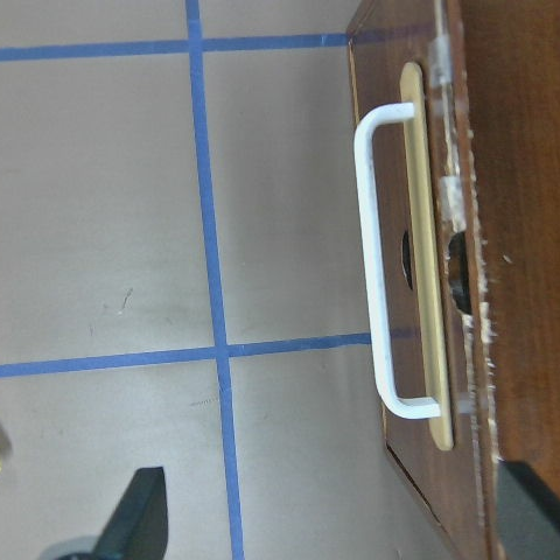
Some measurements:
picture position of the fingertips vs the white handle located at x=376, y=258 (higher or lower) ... lower
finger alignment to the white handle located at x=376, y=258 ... right 35 mm, up 55 mm
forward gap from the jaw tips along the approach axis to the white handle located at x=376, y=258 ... 134 mm
